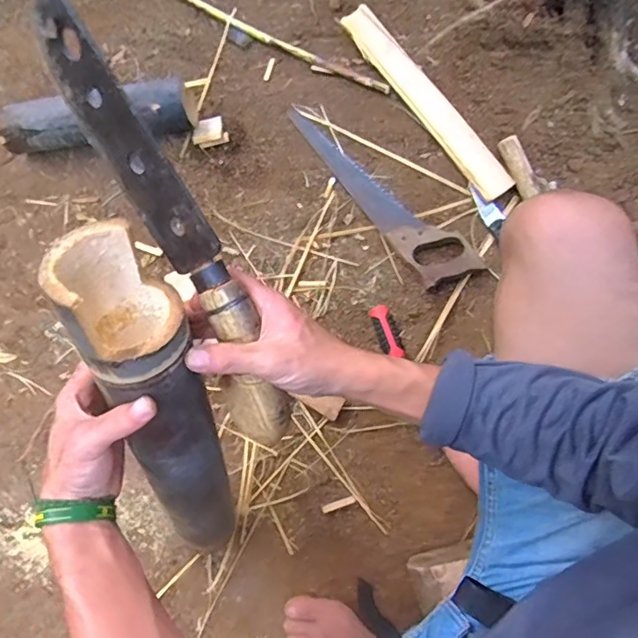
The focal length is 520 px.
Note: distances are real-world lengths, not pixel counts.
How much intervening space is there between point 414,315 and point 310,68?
475mm

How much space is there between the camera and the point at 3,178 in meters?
0.91

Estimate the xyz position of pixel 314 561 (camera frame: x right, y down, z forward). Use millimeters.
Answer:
(-7, 346, 742)

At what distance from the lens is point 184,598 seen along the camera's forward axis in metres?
0.73

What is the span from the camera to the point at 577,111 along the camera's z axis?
821mm

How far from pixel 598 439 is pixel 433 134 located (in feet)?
1.98

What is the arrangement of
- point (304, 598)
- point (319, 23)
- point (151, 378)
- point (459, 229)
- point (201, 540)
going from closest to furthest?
point (151, 378) → point (201, 540) → point (304, 598) → point (459, 229) → point (319, 23)

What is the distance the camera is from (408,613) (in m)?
0.72

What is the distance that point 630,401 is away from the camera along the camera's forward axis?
0.38 m

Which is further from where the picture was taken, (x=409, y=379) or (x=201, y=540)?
(x=201, y=540)

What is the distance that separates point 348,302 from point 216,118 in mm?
402

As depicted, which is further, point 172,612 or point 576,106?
point 576,106

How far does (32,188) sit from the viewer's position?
0.91m

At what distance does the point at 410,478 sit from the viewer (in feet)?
2.52

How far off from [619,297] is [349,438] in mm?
444

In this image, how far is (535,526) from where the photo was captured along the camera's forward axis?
1.597 ft

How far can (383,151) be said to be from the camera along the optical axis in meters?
0.86

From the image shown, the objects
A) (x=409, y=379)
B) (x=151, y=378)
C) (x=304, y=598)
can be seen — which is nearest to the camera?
(x=151, y=378)

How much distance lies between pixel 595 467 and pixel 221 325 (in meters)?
0.30

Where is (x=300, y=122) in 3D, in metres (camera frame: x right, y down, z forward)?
(-0.032, -0.337, 0.894)

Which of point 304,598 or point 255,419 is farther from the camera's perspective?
point 304,598

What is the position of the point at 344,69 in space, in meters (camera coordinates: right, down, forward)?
(0.043, -0.426, 0.889)

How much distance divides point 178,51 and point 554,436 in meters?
0.93
